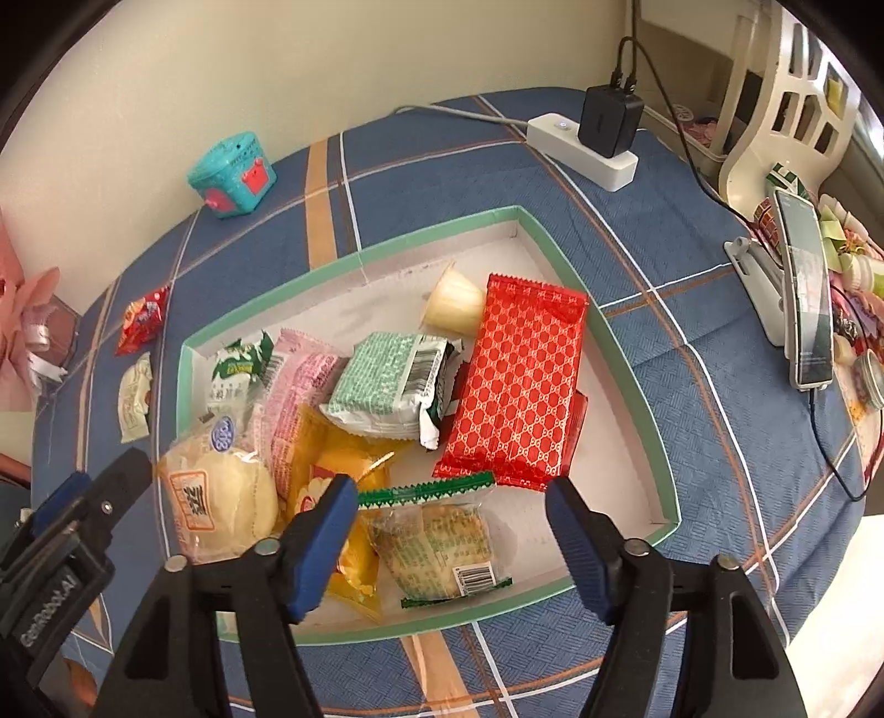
Query: Numbering the items starting from the image's left edge, which gets number 1, the yellow packet @ (326,459) or the black charger?
Result: The yellow packet
Query: After a pan to centre the pink packet @ (301,376) that goes twice as far as needed, on which side of centre does the pink packet @ (301,376) end up, left or right?
Result: Right
Query: If a robot used the pink packet @ (301,376)'s position as its estimate of where the white power strip is, which way would that estimate be off in the image, left or right?
Result: Left
Query: If the arm must stay on the far side of the green-and-white packet @ (387,384) from the white power strip, which side of the green-and-white packet @ (387,384) should it be on, left or right?
Result: Left
Query: If the green-and-white packet @ (387,384) and the black charger swapped places, which way would the green-and-white packet @ (387,384) have to move across the image, left or right?
Result: Right
Query: Counting pixel columns from the left edge, does the bagged round bun come after the middle column?
Result: No
